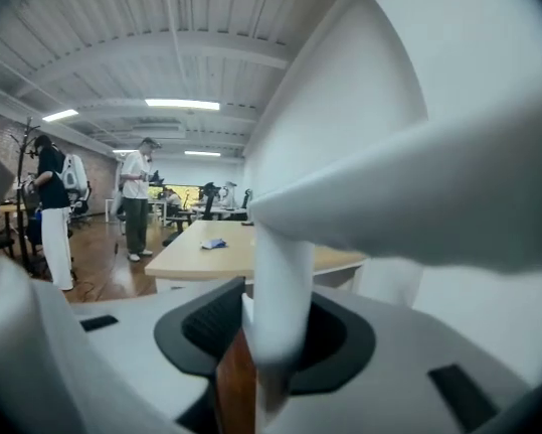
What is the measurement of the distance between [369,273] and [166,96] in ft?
13.788

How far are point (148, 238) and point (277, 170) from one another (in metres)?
3.002

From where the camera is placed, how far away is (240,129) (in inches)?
163.58

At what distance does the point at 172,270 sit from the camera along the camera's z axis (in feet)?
1.413

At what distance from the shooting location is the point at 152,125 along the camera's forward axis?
3.034 metres

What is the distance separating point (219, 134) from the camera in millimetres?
4395

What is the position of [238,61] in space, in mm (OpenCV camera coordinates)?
(-484, -2363, 1600)

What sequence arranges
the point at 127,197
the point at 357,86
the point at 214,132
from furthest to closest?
the point at 214,132
the point at 127,197
the point at 357,86

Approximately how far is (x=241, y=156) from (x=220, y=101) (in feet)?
7.776

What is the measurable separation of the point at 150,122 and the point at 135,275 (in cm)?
405.4

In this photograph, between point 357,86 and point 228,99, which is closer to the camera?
point 357,86

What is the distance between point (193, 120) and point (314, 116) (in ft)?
12.454

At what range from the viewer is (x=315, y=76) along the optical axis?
1.064 meters

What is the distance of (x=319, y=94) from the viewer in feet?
3.480

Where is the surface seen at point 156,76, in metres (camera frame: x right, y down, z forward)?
(-2.027, -2.415, 1.567)

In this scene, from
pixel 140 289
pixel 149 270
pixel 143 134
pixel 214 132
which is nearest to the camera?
pixel 149 270

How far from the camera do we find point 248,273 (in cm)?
51.2

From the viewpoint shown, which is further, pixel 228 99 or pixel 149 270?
pixel 228 99

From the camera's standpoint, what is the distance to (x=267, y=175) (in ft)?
8.392

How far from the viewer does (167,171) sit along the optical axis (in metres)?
4.353

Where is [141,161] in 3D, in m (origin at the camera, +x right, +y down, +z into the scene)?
(-1.788, -0.716, 1.596)

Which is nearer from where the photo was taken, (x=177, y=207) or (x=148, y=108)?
(x=148, y=108)

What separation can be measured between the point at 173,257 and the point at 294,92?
2.057 metres
